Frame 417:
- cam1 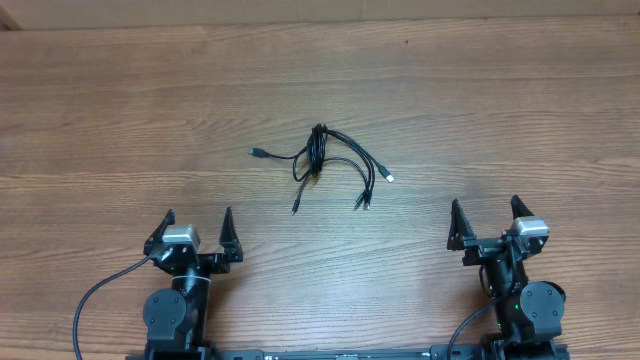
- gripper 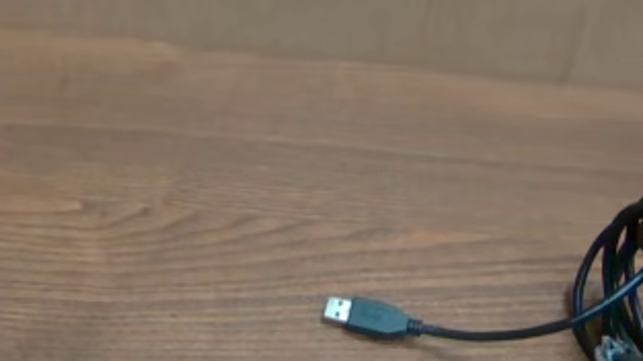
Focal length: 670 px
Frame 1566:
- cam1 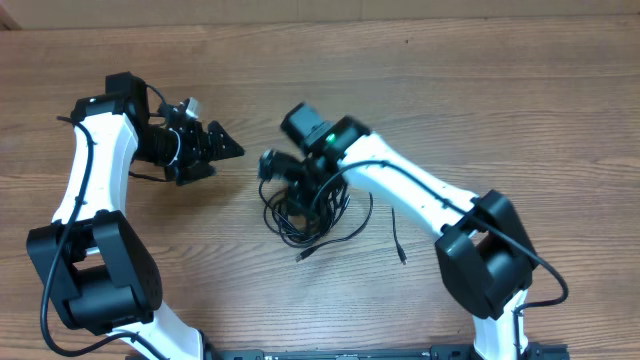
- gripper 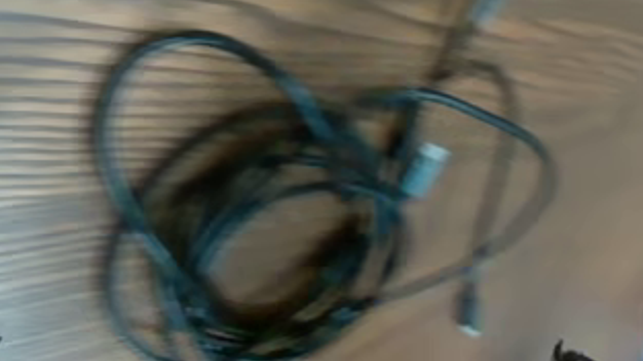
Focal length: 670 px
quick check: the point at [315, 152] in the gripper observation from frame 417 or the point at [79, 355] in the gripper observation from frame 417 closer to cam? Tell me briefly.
The nearer one is the point at [79, 355] in the gripper observation from frame 417.

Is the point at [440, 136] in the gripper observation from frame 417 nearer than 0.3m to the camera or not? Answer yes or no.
No

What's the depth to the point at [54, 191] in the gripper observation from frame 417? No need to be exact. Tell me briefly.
About 0.39m from the camera.

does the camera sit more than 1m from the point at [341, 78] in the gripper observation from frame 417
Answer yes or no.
No

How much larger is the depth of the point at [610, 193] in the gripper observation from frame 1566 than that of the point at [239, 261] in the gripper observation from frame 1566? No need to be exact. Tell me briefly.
Roughly 0.29m farther from the camera.

